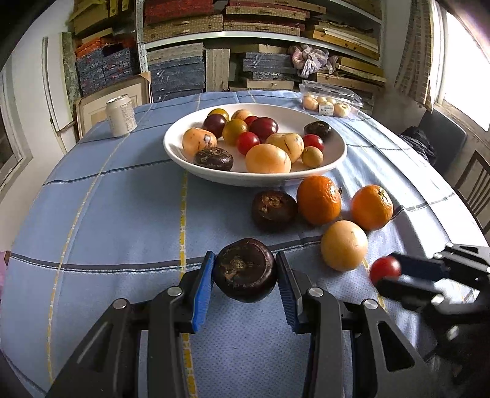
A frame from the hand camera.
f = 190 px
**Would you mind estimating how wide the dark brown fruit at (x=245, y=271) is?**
0.038 m

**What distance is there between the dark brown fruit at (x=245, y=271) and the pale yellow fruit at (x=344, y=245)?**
0.078 m

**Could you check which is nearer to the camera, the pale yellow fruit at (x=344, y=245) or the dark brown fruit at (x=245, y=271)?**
the dark brown fruit

